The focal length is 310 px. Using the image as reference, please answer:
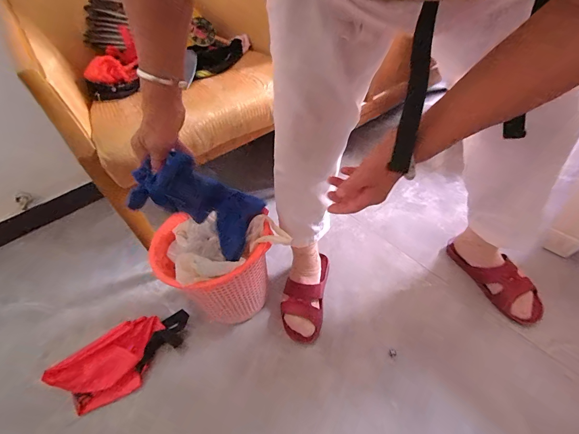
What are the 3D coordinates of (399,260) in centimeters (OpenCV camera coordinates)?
(31.7, 12.6, 88.0)

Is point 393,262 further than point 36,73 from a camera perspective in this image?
Yes

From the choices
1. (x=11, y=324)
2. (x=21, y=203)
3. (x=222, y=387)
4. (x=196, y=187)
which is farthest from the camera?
(x=21, y=203)

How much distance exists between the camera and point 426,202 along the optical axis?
996 mm

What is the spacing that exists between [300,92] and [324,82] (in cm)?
4.0

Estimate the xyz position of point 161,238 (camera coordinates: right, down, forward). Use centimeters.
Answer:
(-29.0, 4.9, 68.9)

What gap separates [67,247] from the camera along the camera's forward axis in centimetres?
102.0

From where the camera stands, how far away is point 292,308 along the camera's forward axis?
745mm

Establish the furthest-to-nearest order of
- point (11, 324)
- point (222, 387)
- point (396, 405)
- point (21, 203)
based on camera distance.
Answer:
point (21, 203), point (11, 324), point (222, 387), point (396, 405)

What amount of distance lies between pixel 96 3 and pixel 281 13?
68.9 cm

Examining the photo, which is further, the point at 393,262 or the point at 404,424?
the point at 393,262

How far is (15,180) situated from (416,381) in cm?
136.8

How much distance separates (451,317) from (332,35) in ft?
2.217

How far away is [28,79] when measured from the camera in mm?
550

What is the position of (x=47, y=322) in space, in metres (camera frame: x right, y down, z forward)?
(-0.662, 0.290, 0.835)

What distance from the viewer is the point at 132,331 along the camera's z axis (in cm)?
73.2

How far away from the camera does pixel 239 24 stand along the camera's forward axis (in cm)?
87.8

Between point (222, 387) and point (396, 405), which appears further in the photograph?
point (222, 387)

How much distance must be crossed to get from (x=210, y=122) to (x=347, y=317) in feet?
1.893

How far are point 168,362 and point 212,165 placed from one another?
49.0 cm

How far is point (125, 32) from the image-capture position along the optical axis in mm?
831

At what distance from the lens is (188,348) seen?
73.0 cm

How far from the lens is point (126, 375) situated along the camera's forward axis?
0.671m
